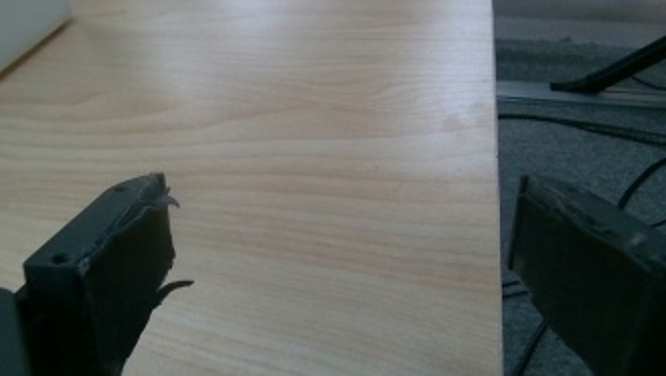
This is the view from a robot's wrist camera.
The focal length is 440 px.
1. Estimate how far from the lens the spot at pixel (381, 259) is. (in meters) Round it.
Around 0.14 meters.
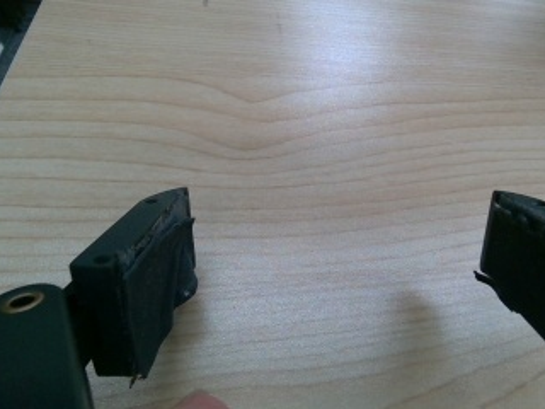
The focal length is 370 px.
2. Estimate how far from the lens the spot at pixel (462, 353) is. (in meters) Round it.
Around 0.11 meters.
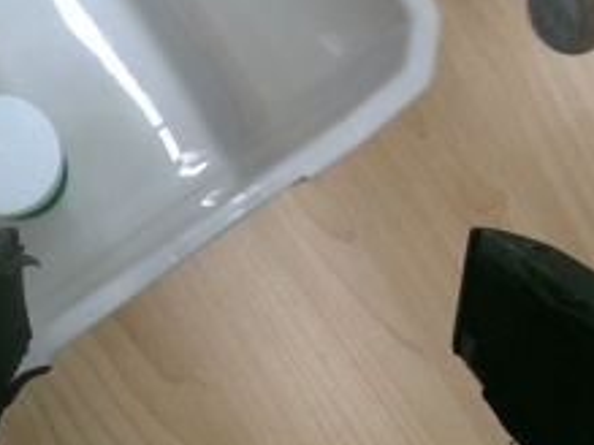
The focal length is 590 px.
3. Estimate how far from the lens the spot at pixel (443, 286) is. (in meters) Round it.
Around 0.30 meters.
